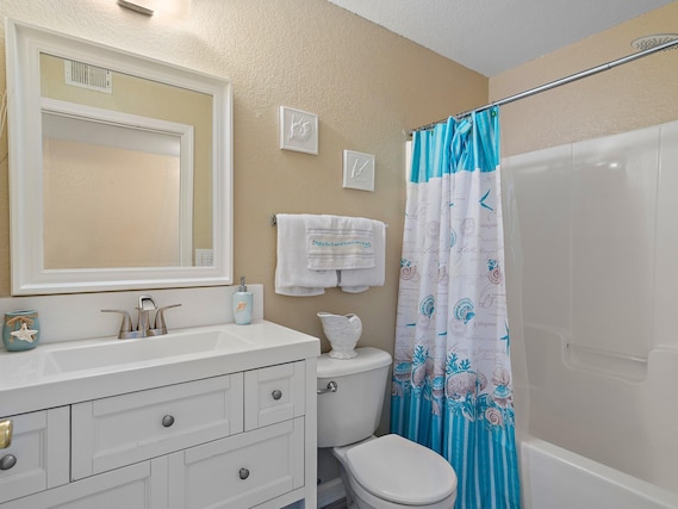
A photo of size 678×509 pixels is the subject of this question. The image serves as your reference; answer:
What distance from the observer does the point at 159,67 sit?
138 centimetres

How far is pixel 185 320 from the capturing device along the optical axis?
1.42m

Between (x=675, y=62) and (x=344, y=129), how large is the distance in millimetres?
1552

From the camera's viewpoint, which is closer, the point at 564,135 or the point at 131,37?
the point at 131,37

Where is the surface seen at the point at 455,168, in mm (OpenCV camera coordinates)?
(540, -395, 1716)

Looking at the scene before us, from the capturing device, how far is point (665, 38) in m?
1.23

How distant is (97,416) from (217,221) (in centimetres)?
79

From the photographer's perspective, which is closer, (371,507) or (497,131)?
(371,507)

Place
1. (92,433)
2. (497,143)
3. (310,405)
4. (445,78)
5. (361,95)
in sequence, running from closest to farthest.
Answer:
(92,433) → (310,405) → (497,143) → (361,95) → (445,78)

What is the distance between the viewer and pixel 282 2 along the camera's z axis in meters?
1.64

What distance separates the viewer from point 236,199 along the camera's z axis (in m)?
1.54

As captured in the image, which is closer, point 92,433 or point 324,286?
point 92,433

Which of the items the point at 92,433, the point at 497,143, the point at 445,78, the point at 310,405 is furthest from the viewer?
the point at 445,78

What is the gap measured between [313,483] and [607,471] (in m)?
1.03

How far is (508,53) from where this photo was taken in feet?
7.11

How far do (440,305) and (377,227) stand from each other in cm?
48

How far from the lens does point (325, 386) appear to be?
4.88 feet

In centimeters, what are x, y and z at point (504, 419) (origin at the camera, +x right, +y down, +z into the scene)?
(68, 68, 153)

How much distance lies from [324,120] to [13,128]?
1.12 meters

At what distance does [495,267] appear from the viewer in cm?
158

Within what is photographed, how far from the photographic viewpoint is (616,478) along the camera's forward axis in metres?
1.26

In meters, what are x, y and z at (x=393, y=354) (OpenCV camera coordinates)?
(0.30, 0.54, 2.02)

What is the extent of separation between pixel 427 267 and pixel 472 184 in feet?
1.46
